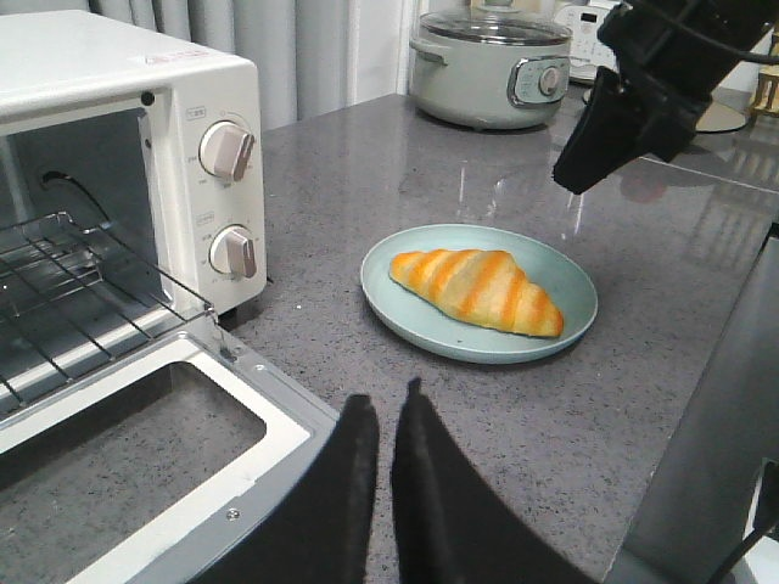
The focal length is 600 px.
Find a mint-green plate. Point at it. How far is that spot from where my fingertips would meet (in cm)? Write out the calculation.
Where the fingertips would meet: pixel (388, 438), depth ≈ 11.6 cm
Mint-green plate: pixel (412, 316), depth ≈ 49.2 cm
Ahead = object depth − fingertip depth = 49.2 − 11.6 = 37.6 cm
Right of the fingertips ≈ 1.8 cm
Down from the fingertips ≈ 0.7 cm
Straight-line distance = √(ahead² + right² + down²) = √(37.6² + 1.8² + 0.7²) = 37.6 cm
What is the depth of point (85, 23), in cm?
42.5
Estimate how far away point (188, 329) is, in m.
0.396
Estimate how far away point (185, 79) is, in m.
0.339
